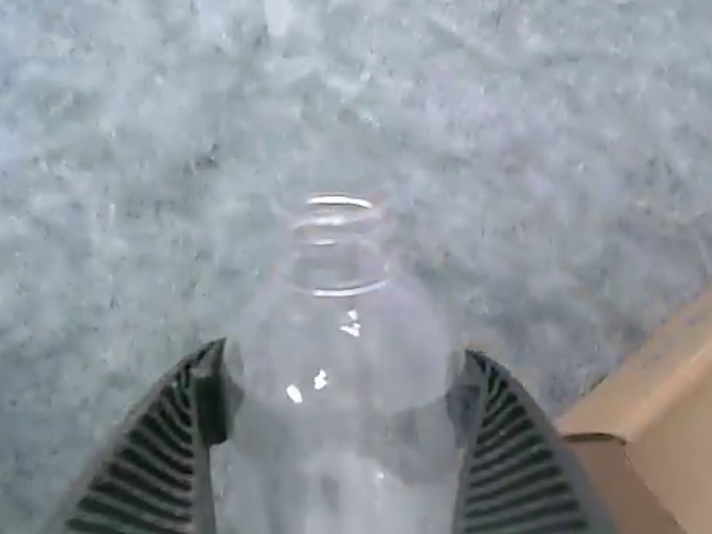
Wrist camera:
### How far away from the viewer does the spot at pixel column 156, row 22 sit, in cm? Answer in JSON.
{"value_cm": 24.8}

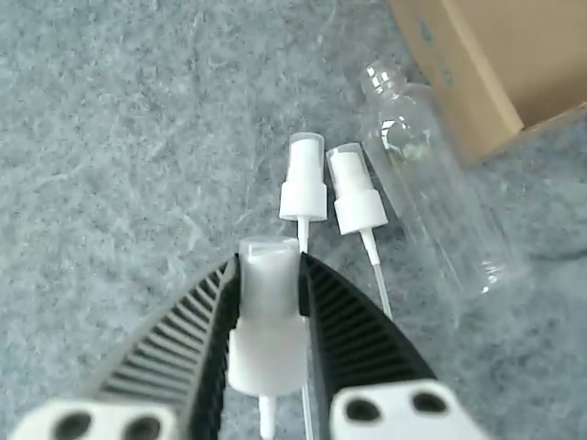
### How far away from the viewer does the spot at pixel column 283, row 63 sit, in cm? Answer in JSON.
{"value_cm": 24.3}

